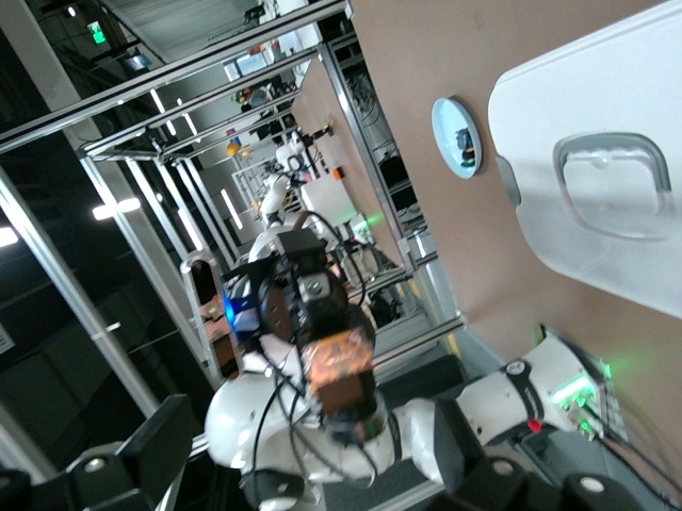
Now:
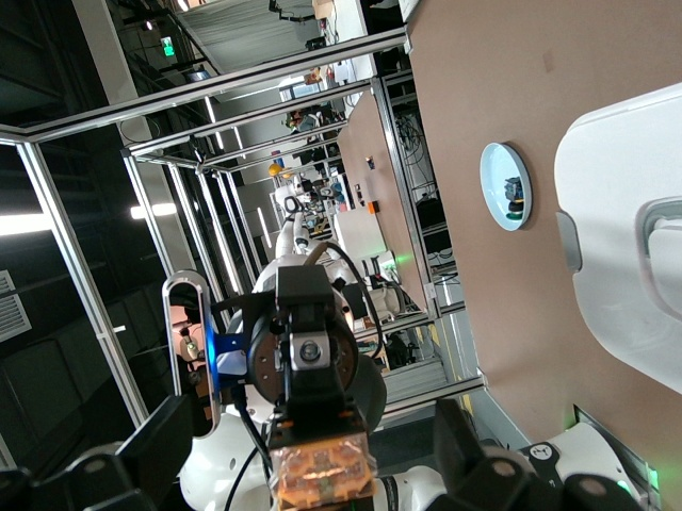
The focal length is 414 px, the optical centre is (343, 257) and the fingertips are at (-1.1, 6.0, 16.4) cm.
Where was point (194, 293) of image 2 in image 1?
[208, 267]
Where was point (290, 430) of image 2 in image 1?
[311, 336]
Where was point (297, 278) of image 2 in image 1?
[295, 237]
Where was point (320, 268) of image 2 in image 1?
[308, 230]
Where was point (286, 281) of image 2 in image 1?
[287, 241]
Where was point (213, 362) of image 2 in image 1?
[232, 321]
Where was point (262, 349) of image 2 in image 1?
[272, 302]
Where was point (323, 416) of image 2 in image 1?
[332, 328]
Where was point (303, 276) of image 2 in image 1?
[298, 236]
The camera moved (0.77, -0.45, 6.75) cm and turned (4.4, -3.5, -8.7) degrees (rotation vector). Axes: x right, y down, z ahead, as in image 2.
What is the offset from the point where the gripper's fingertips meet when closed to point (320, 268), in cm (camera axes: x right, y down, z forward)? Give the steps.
In image 1: (308, 230)
Lens distortion: small
Corrected for the turn = (308, 230) rotated by (-4.4, 3.5, 8.7) degrees = (335, 259)
Shift in x = 335 - 320 = 15 px
Pixels from centre = 335 - 343 = -8 px
Depth = (focal length * move right - pixels from centre * move ahead) / shift = (414 * 0.77 - (-8) * 6.75) / 15 = (318.78 - (-54)) / 15 = 372.78 / 15 = 24.9 cm
Right of the camera = (x - centre x) * depth / focal length = (320 - 343) * 24.9 / 414 = -1.4 cm
Down from the camera = (y - centre y) * depth / focal length = (268 - 257) * 24.9 / 414 = 0.7 cm
Offset = (right, down, depth) - fingertips = (-1.4, 0.7, 24.9) - (-1.1, 6.0, 16.4) = (-0.3, -5.3, 8.5) cm
Between the fingers? no
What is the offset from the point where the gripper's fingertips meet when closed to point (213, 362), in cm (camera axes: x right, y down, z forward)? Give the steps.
In image 1: (232, 321)
Lens distortion: small
Corrected for the turn = (232, 321) rotated by (-4.4, 3.5, 8.7) degrees = (247, 337)
Shift in x = 247 - 213 = 34 px
Pixels from centre = 247 - 343 = -96 px
Depth = (focal length * move right - pixels from centre * move ahead) / shift = (414 * 0.77 - (-96) * 6.75) / 34 = (318.78 - (-648)) / 34 = 966.78 / 34 = 28.4 cm
Right of the camera = (x - centre x) * depth / focal length = (213 - 343) * 28.4 / 414 = -8.9 cm
Down from the camera = (y - centre y) * depth / focal length = (362 - 257) * 28.4 / 414 = 7.2 cm
Offset = (right, down, depth) - fingertips = (-8.9, 7.2, 28.4) - (-1.1, 6.0, 16.4) = (-7.8, 1.2, 12.0) cm
Between the fingers? no
